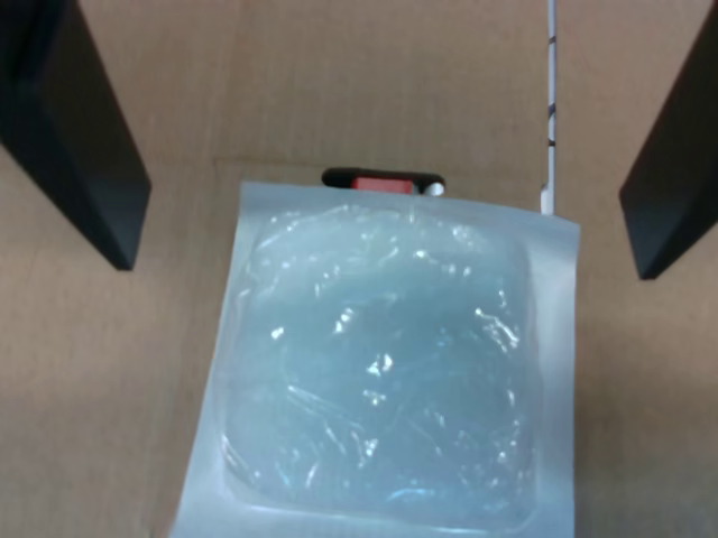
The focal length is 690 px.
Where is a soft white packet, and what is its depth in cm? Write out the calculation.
Position in the image: (290, 224)
Endpoints: (215, 360), (574, 366)
Size in the image = √((574 − 215)² + (366 − 360)²) = 359 px
Physical size ≈ 7.1 cm
Depth = focal length × physical size ÷ size in the image = 690 × 7.1 ÷ 359 = 13.6 cm
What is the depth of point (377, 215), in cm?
12.6
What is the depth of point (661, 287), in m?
0.147
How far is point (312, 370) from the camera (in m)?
0.117
